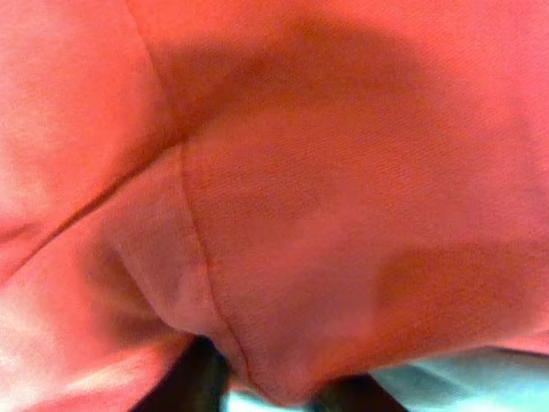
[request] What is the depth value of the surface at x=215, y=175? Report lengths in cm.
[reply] It's roughly 9.0 cm from the lens.
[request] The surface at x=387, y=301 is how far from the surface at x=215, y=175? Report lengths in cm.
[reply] Close to 5.1 cm.
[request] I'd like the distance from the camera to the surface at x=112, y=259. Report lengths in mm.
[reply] I'd estimate 99 mm.
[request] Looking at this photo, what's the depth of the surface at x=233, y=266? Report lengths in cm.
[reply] It's about 9.1 cm away.
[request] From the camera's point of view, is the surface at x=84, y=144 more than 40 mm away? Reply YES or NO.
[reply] YES
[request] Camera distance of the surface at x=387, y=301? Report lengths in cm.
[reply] Looks like 8.9 cm.
